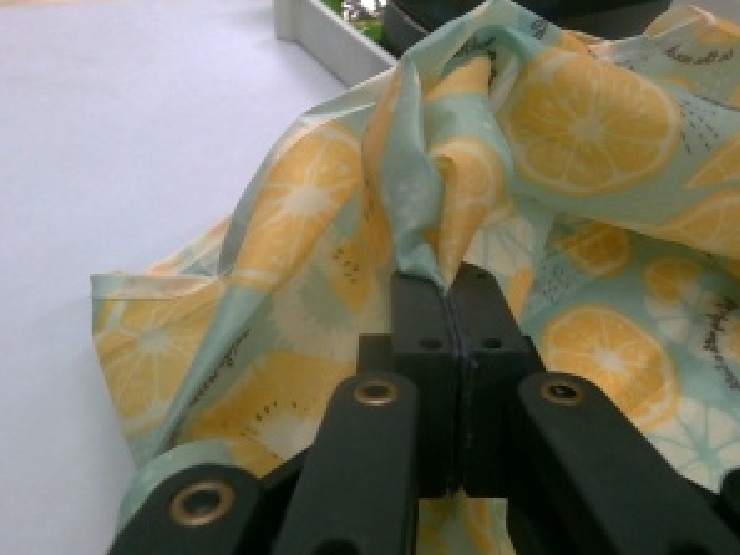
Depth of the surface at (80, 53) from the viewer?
30.9 cm
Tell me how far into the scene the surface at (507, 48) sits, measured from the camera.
13.5 cm
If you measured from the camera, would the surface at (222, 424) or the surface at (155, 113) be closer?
the surface at (222, 424)
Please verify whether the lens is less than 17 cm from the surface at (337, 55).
no
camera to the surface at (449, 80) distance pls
13.2 cm
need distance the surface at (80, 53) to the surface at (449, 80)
26.8 cm
